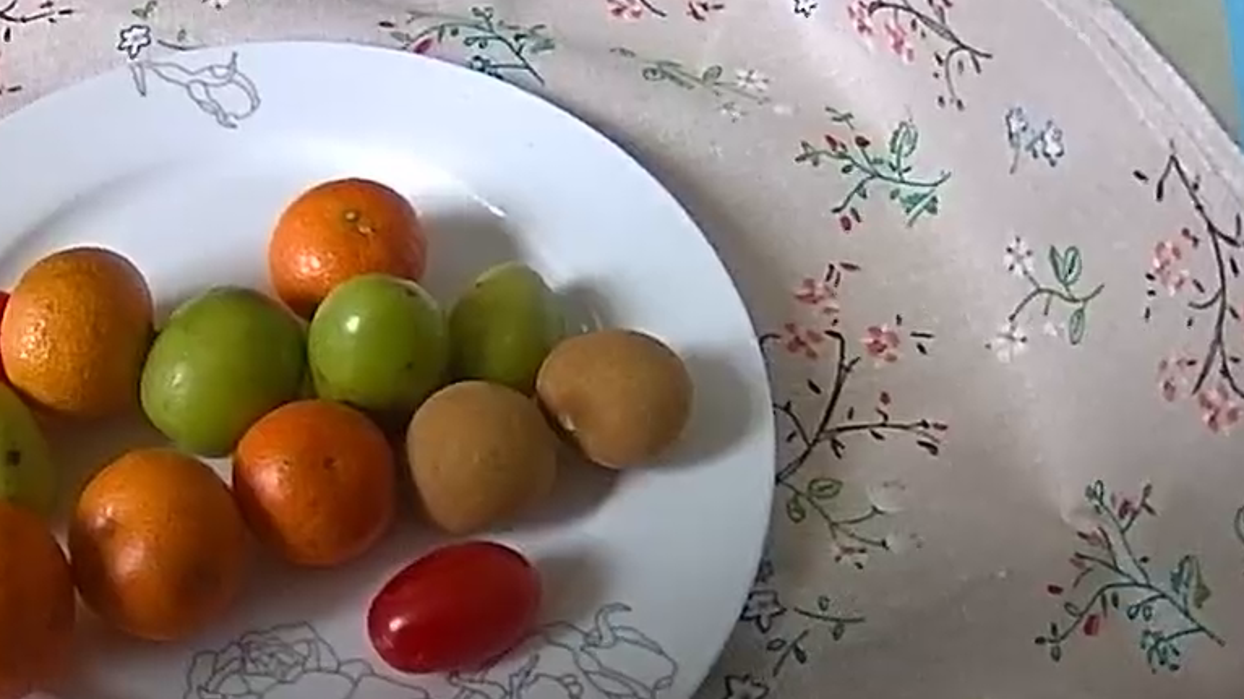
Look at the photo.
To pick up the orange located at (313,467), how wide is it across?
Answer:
2.8 cm
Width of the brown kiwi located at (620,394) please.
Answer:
2.8 cm
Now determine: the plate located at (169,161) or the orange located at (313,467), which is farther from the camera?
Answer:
The plate
